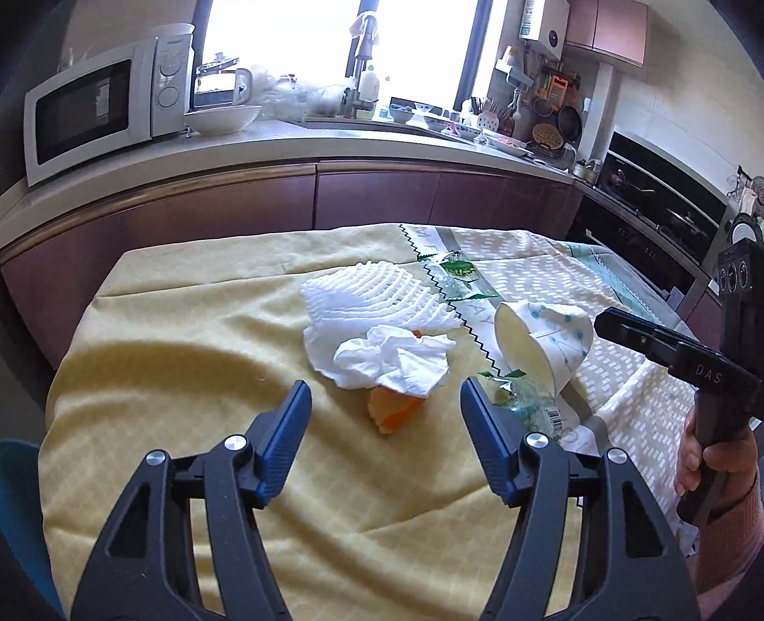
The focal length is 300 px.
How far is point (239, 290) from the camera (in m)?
0.24
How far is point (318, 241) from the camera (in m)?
0.32
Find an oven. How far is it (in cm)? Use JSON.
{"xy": [629, 248], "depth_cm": 109.1}
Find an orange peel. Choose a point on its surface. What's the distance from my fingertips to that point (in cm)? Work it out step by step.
Where the fingertips would meet: at (384, 386), depth ≈ 13.1 cm
Orange peel: at (394, 413), depth ≈ 16.9 cm
Forward = object depth - fingertip depth = 16.9 - 13.1 = 3.8 cm
Right of the fingertips ≈ 0.6 cm
Down from the fingertips ≈ 2.8 cm
Total distance = √(forward² + right² + down²) = √(3.8² + 0.6² + 2.8²) = 4.8 cm
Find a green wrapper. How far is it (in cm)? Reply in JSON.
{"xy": [456, 270], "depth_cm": 29.6}
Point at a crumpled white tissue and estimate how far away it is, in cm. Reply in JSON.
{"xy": [397, 358], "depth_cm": 17.6}
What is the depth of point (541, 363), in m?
0.20
